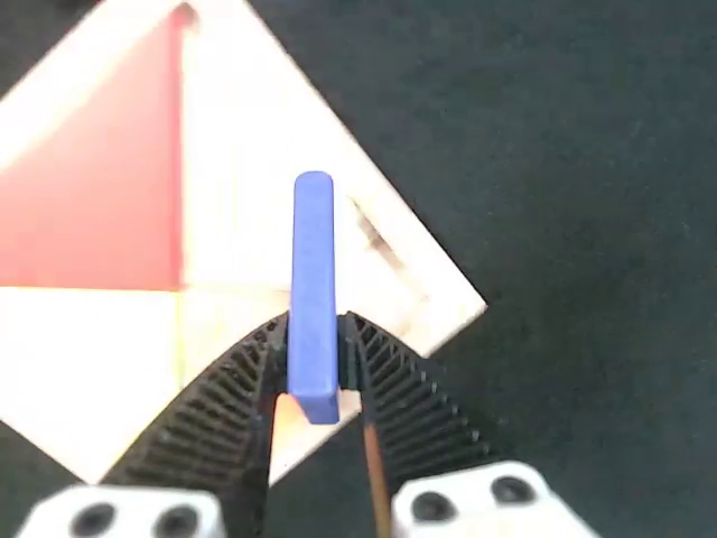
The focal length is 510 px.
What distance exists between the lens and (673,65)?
149 millimetres

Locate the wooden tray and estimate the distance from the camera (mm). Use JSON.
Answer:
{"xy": [252, 146], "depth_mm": 137}

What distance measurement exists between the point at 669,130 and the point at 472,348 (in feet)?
0.291

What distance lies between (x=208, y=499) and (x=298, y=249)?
0.199ft

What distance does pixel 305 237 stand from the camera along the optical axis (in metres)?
0.122

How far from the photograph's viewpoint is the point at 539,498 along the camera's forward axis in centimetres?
7.5

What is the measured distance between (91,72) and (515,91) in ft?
0.366

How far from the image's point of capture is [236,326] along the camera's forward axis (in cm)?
14.8

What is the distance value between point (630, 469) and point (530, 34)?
0.153m

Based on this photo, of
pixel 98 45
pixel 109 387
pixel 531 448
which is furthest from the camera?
pixel 531 448

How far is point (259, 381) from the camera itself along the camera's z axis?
10.3 cm

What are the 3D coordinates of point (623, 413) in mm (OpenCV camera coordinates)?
(94, 53, 177)

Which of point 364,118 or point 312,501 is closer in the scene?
point 364,118

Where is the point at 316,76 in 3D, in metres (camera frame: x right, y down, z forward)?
(-0.010, -0.050, 0.137)

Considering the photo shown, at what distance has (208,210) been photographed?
0.139 m

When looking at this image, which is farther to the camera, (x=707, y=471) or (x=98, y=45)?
(x=707, y=471)

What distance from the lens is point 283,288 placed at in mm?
148

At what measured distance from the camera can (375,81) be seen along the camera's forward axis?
139mm
